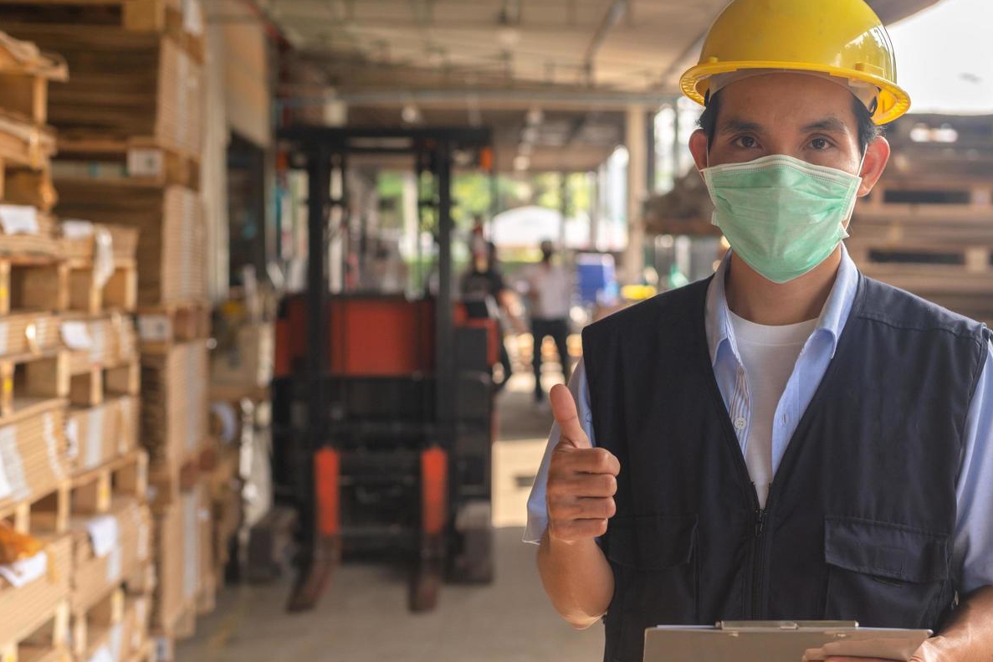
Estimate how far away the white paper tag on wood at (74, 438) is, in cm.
451.6
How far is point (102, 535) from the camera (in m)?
4.766
